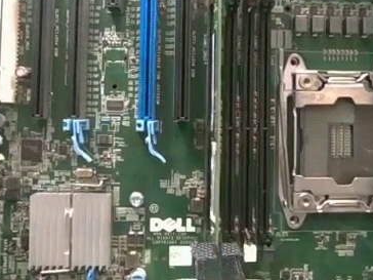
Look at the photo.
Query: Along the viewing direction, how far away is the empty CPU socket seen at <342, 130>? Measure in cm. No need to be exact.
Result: 24
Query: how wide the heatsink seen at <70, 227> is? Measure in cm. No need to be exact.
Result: 4
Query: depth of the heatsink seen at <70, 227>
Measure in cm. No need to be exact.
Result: 23
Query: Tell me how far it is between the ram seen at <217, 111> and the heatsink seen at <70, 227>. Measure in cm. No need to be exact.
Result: 11
